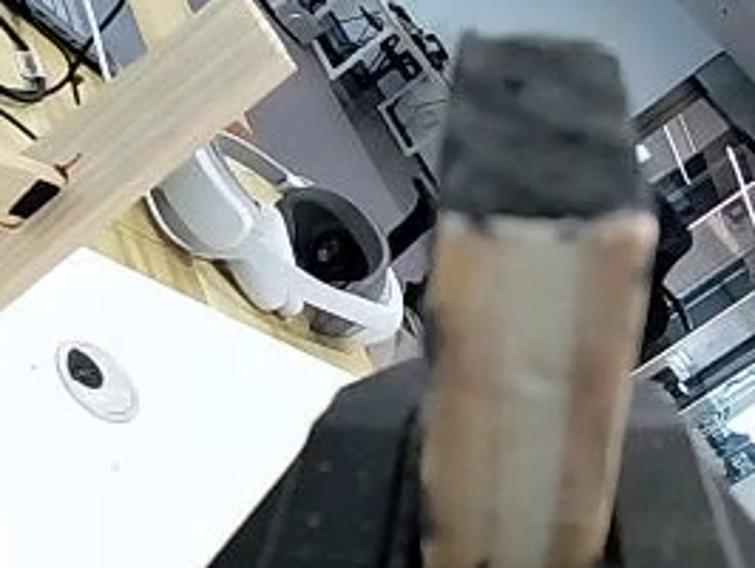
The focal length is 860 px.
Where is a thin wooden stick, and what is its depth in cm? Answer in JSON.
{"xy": [543, 262], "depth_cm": 5.3}
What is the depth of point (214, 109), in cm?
31.6
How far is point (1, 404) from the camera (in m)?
0.425
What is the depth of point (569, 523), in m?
0.062
